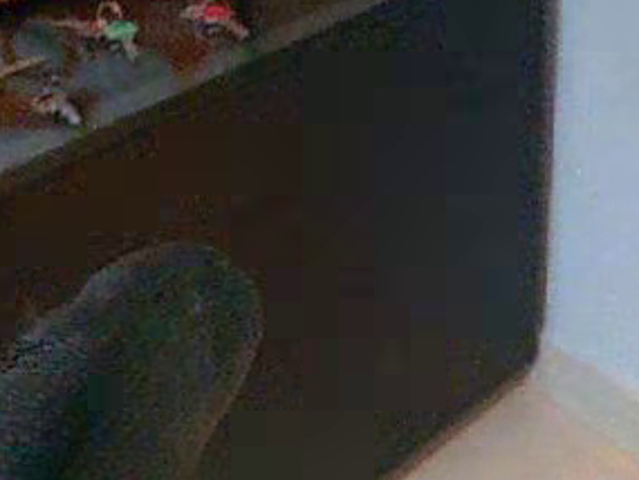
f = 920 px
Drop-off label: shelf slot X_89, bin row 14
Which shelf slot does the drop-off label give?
The drop-off label gives shelf slot X_89.

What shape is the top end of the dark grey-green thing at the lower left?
Rounded, like a blunt tip

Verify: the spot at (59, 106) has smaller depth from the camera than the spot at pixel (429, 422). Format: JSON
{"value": true}

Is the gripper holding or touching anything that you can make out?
Nothing that can be made out

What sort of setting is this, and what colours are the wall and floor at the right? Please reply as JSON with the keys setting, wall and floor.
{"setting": "indoors", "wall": "pale blue", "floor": "beige"}

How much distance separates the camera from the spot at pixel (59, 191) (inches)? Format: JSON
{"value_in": 22.5}

